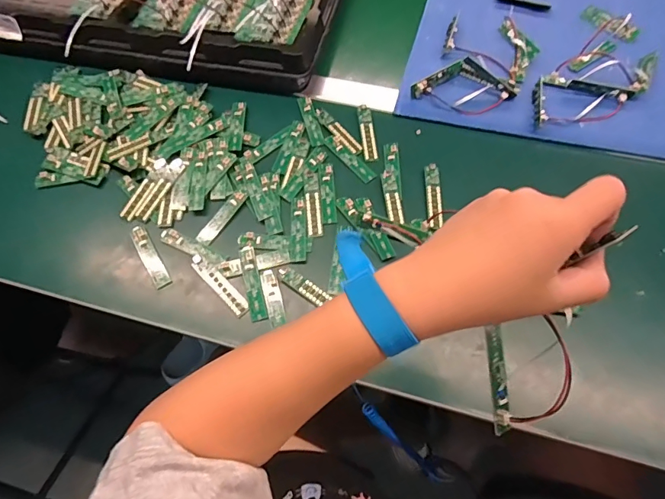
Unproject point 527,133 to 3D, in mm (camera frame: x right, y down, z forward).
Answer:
(245, -146, 543)

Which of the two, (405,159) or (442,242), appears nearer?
(442,242)

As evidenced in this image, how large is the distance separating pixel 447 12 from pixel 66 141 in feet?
1.839

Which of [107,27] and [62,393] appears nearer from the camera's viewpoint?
[107,27]

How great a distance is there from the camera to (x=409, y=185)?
0.520 metres

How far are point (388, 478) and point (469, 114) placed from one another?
51.4 cm

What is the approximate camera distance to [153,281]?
0.486m

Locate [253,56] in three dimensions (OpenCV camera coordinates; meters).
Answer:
(-0.103, -0.251, 0.566)

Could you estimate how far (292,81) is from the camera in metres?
0.594

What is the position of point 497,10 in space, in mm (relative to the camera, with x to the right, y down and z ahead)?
(247, -357, 647)

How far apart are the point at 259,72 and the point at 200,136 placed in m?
0.119

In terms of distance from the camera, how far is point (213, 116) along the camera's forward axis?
22.72 inches

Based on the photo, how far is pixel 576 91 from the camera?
0.558 m

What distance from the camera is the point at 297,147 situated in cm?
55.1

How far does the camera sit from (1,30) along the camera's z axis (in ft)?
2.038

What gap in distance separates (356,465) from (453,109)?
0.509m

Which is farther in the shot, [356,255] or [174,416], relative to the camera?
[356,255]

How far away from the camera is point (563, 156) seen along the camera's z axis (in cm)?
54.3

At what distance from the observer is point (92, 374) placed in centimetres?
107.8

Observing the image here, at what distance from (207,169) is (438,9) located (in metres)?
0.425

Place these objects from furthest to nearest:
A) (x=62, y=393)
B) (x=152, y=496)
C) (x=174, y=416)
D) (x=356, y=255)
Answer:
(x=62, y=393), (x=356, y=255), (x=174, y=416), (x=152, y=496)

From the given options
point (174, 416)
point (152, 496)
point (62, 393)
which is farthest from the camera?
point (62, 393)

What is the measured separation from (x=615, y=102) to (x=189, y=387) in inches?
23.63
